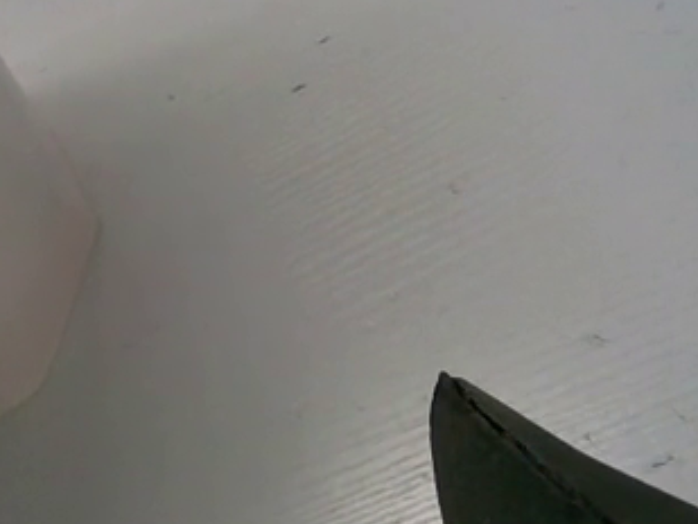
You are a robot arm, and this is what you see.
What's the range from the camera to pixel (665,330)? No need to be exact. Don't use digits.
Two hundred forty-nine millimetres
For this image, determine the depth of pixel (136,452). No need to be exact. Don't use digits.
Two hundred seventy millimetres
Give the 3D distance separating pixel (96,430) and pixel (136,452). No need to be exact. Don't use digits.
Eighteen millimetres
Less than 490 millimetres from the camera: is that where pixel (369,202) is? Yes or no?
Yes
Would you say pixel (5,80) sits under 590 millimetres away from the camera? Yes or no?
Yes
